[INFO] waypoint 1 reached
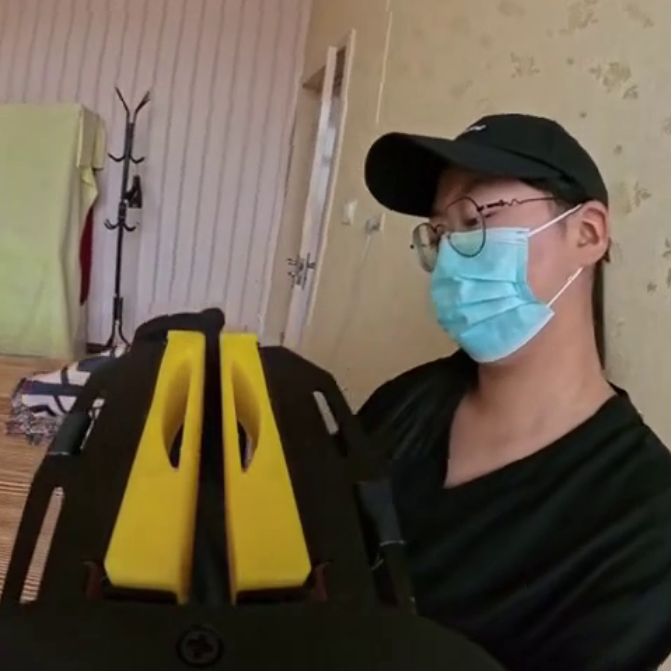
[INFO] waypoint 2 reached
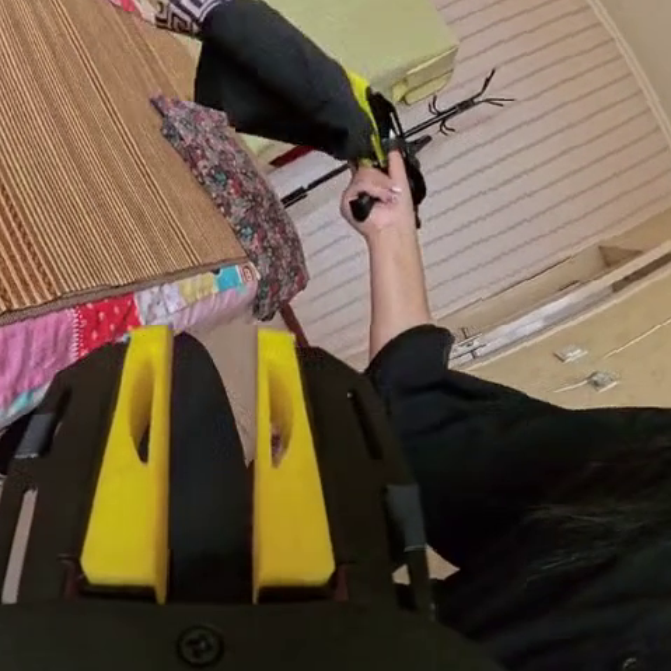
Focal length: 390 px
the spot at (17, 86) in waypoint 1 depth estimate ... 5.5 feet
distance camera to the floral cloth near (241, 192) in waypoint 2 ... 2.9 feet
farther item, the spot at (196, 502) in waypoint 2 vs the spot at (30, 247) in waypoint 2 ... The spot at (196, 502) in waypoint 2
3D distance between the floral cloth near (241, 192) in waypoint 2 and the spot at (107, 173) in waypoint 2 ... 1.4 feet
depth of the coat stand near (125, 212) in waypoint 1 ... 6.8 feet
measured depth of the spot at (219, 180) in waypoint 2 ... 2.7 feet
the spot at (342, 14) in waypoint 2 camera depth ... 5.9 feet
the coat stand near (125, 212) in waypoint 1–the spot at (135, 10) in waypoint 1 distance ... 4.7 feet
